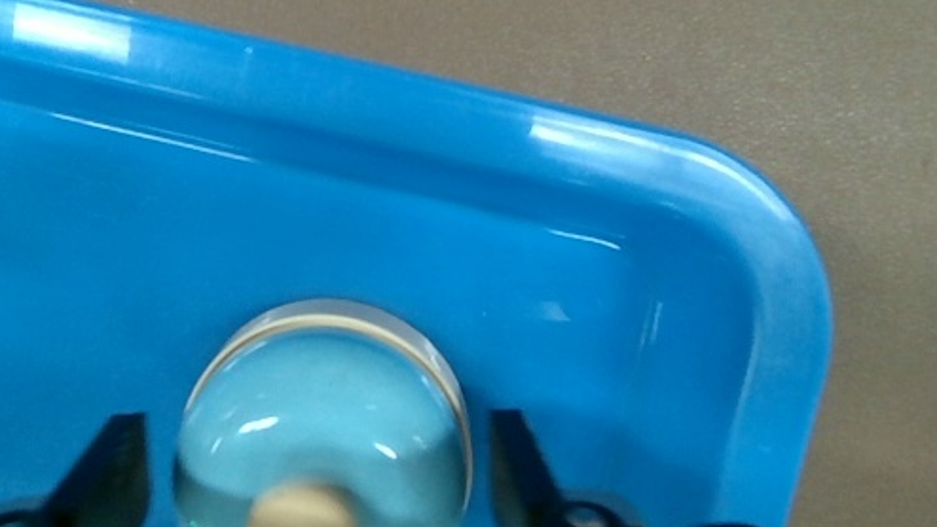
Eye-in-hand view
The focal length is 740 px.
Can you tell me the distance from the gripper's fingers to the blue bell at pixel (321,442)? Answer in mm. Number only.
34

